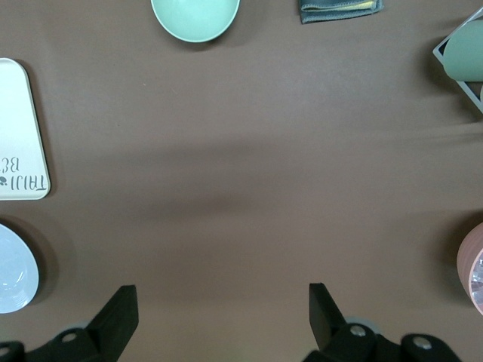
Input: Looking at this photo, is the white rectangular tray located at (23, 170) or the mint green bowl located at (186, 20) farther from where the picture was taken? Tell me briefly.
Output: My answer is the white rectangular tray.
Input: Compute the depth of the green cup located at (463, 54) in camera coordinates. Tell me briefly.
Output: The green cup located at (463, 54) sits about 380 millimetres away.
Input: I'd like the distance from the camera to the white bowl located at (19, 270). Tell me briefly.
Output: About 622 millimetres.
